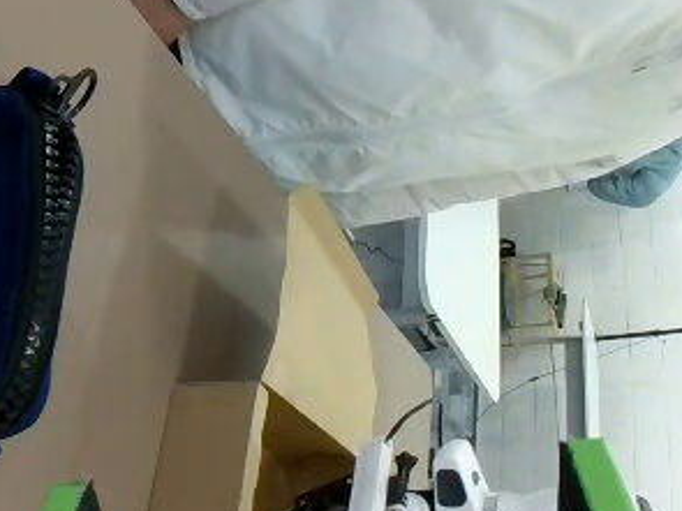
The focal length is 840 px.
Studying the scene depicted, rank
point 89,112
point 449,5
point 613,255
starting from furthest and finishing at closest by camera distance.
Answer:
point 613,255 > point 449,5 > point 89,112

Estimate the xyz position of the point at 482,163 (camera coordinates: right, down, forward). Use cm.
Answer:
(15.6, -10.2, 91.4)

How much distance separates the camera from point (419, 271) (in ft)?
4.495

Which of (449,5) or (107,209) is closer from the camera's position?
(107,209)

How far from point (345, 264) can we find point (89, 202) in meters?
0.310

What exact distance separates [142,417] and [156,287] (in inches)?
4.27

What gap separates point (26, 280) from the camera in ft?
1.349

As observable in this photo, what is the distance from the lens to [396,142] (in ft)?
2.938

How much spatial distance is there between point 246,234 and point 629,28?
1.419 feet

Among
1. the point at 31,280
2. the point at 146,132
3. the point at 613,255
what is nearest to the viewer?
the point at 31,280

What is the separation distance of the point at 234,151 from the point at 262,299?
152 millimetres

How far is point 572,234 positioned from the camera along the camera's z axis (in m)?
4.658

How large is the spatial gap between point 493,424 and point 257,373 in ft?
11.699

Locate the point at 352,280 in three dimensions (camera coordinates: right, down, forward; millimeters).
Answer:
(12, 26, 863)

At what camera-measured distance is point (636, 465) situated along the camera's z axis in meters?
4.001

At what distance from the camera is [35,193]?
424mm

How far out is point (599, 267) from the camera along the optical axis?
4.518 meters

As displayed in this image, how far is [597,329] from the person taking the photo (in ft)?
14.361

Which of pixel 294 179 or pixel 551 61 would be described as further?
pixel 294 179

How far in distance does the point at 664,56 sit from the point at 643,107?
6.2 cm

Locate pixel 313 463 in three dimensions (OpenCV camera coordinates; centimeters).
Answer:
(-2.8, 21.7, 85.8)

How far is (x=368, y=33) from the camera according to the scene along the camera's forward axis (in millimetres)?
808
